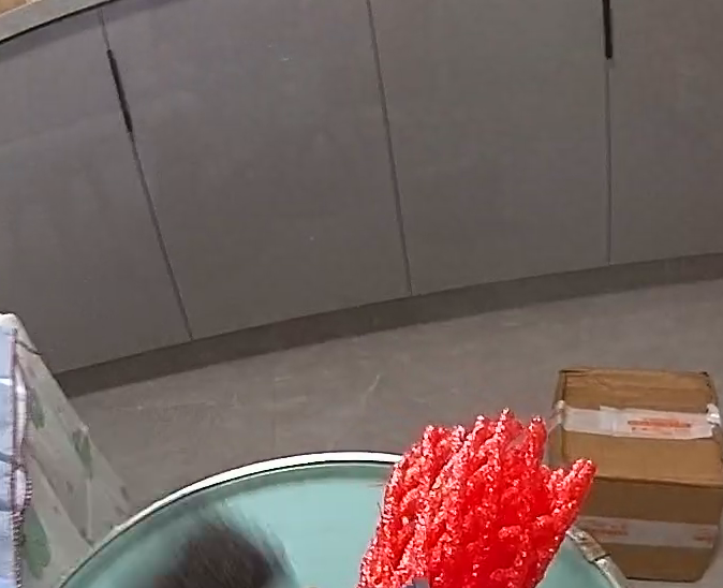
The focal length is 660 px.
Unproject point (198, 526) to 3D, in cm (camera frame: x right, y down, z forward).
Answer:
(-6.7, 9.1, 25.0)

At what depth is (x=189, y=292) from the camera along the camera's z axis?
47.10 inches

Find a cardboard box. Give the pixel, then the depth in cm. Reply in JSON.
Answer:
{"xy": [642, 465], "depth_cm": 65.7}

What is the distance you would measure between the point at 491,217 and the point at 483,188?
6.0cm

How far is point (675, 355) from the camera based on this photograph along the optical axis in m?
1.094

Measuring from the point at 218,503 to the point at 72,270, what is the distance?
1.022 metres

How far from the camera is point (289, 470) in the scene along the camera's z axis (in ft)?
0.831

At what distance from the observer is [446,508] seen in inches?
5.14

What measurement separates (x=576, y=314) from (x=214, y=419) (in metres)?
0.714

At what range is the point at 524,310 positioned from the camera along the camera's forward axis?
129.1 cm

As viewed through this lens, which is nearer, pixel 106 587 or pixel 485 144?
pixel 106 587

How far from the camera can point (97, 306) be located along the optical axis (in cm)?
118.4

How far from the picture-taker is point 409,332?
1279mm

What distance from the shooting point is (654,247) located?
49.39 inches

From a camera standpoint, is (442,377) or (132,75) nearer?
(132,75)

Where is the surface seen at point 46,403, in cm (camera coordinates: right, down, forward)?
(-26.6, 8.2, 50.9)

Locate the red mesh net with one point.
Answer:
[470, 529]

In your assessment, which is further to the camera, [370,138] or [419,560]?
[370,138]

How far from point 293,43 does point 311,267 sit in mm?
407
